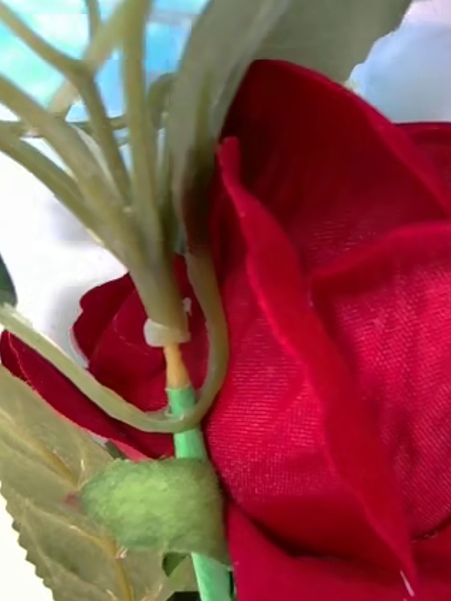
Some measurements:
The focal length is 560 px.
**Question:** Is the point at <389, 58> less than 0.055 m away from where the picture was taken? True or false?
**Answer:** false

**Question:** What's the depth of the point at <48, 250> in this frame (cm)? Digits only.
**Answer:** 13.3

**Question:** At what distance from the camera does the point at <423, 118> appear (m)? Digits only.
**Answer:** 0.126

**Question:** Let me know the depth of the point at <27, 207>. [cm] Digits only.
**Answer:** 13.4

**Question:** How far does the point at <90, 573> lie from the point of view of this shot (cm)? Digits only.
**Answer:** 12.6

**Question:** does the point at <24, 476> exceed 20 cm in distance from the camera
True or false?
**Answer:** false

